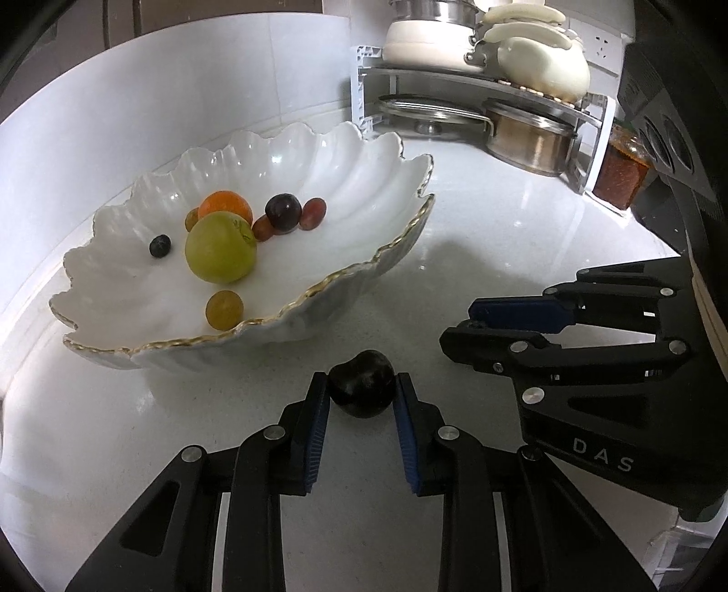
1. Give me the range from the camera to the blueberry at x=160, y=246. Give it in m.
around 0.201 m
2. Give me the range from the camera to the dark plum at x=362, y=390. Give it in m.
around 0.108 m
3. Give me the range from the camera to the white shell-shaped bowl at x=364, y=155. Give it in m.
around 0.220 m
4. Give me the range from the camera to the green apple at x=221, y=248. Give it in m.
around 0.149 m
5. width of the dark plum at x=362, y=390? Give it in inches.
around 1.1 in
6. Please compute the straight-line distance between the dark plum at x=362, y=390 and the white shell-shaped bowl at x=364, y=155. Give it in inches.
around 7.9 in
